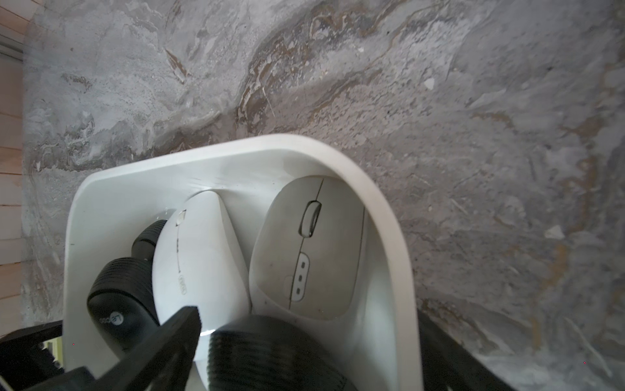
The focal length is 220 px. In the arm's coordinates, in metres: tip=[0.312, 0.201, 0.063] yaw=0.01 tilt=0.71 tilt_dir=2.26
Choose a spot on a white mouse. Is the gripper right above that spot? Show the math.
White mouse: pixel (300, 219)
Spot straight below the gripper: (339, 282)
Gap right in the picture: about -0.006 m
Gap up in the picture: about 0.039 m
Picture right, in the arm's axes = (cos(yaw), sin(yaw)) = (cos(0.01), sin(0.01)) = (1.000, 0.010)
Picture up, in the arm's axes = (-sin(yaw), cos(yaw)) = (-0.010, 1.000)
Move = gap right * picture right + gap up * picture up = -0.006 * (1.000, 0.010) + 0.039 * (-0.010, 1.000) = (-0.006, 0.039) m
Goal = tip + move = (0.312, 0.201) + (-0.006, 0.039) = (0.306, 0.240) m
Length of the move = sqrt((-0.006)^2 + 0.039^2) = 0.039 m
Lined up (within 0.02 m)? 0.039 >= 0.02, so no
